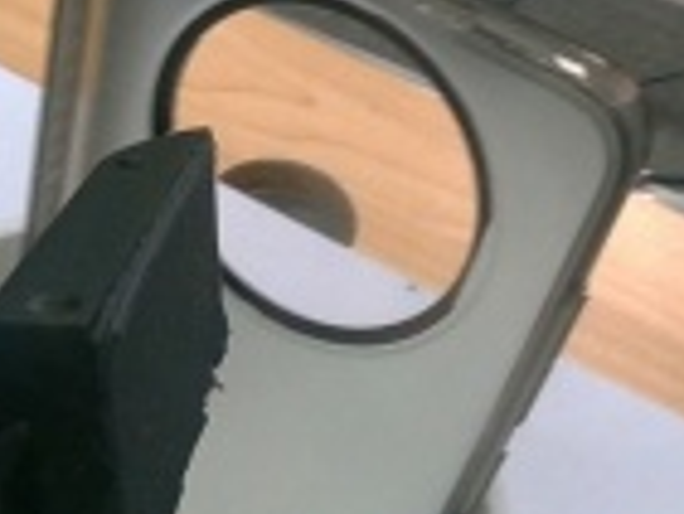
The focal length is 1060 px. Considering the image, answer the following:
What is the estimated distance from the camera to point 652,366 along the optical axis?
1.068ft

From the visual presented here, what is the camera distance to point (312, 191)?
35.1cm

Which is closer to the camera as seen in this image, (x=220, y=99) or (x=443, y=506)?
(x=443, y=506)

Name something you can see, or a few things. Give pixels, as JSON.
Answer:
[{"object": "phone case", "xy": [346, 307]}]

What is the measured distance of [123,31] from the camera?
0.14 metres

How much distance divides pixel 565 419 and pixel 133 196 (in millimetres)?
214

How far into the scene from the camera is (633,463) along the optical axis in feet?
0.91

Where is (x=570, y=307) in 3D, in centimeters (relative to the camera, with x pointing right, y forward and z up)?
(2.9, 13.5, -0.6)

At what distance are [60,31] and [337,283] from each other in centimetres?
16.6

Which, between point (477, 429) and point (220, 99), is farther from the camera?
point (220, 99)

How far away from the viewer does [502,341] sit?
0.467 ft

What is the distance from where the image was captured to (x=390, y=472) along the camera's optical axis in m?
0.16

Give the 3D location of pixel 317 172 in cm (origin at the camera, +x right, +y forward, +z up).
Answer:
(-0.8, 35.7, 2.9)

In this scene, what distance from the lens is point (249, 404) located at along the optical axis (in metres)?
0.17

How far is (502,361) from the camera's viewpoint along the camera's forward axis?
14.4 cm

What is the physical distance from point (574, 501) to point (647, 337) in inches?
3.26

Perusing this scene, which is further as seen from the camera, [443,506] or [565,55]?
[443,506]

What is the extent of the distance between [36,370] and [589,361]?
0.27 meters
